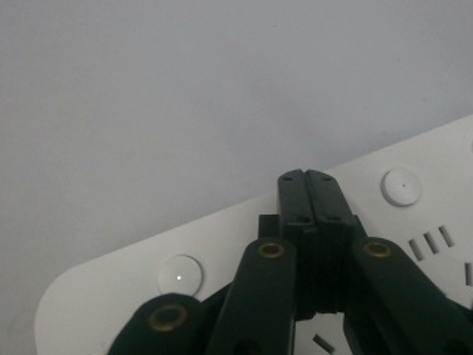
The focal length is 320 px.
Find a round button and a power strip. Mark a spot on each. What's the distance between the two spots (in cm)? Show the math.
Round button: at (402, 188), depth ≈ 11.9 cm
Power strip: at (463, 193), depth ≈ 12.1 cm
Offset across the image ≈ 2.4 cm
Depth offset = 12.1 - 11.9 = 0.2 cm
Distance = sqrt(offset across the image^2 + depth offset^2) = sqrt(2.4^2 + 0.2^2) = 2.4 cm
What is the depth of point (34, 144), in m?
0.15
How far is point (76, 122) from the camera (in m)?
0.15
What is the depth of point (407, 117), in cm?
16.6
